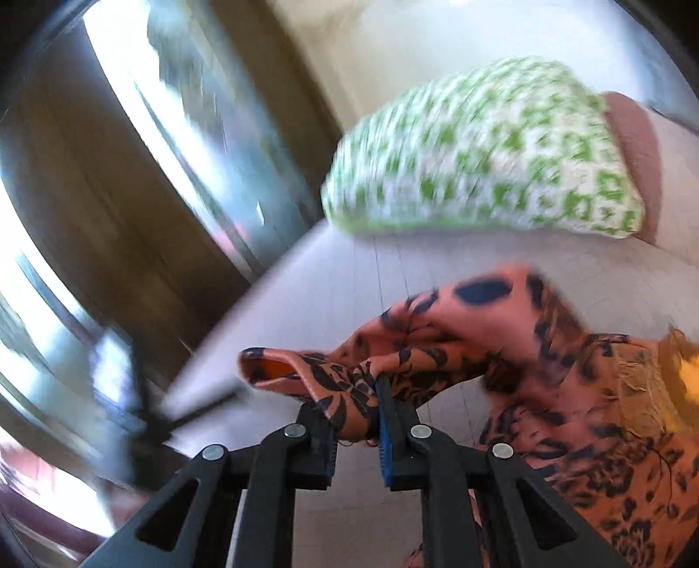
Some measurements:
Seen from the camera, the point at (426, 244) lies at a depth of 0.387 metres.
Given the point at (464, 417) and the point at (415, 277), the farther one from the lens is the point at (415, 277).
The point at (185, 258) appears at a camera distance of 0.641 metres.
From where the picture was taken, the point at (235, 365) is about 0.368 metres away.
